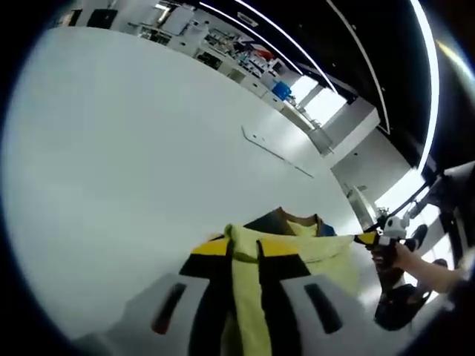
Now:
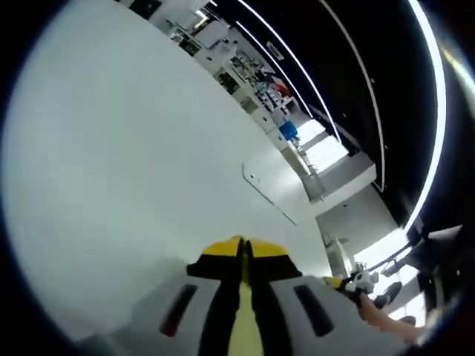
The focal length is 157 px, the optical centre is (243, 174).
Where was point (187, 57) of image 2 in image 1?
[162, 49]
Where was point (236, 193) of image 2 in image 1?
[244, 155]
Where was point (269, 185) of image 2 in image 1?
[276, 143]
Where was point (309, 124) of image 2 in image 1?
[301, 81]
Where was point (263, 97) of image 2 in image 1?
[248, 66]
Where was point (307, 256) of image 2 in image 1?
[331, 209]
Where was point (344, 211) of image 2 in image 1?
[355, 159]
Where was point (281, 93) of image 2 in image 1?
[265, 58]
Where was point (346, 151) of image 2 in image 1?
[345, 100]
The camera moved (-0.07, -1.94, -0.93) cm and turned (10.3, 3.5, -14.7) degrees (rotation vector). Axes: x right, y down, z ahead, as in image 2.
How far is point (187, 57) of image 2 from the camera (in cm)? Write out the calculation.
In image 1: (162, 49)
Lens distortion: too large to triangulate
Depth ≈ 56.5 cm
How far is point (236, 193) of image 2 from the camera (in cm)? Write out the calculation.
In image 1: (244, 155)
Lens distortion: small
Corrected for the turn = (244, 155) rotated by (-10.3, -3.5, 14.7) degrees = (236, 183)
Disparity in y = 183 - 193 = -10 px
Pixels from centre = 183 - 174 = 9 px
Depth = (focal length × move down - pixels from centre × move ahead) / disparity = (157 × (-1.94) - 9 × (-0.93)) / (-10) = (-304.58 - (-8.37)) / (-10) = -296.21 / (-10) = 29.6 cm
